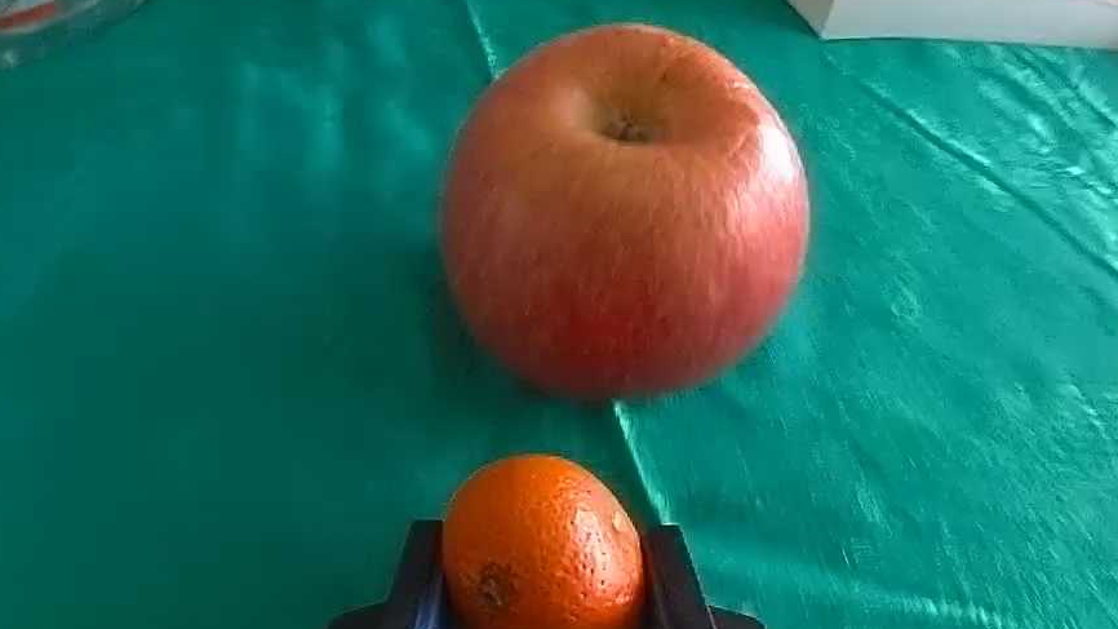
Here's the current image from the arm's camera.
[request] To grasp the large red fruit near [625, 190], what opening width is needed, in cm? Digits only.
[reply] 6.3
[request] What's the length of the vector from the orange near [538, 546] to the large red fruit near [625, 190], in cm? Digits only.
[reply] 5.3
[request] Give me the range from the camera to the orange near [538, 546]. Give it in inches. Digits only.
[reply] 4.1
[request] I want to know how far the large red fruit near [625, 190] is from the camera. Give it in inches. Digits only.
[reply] 4.6
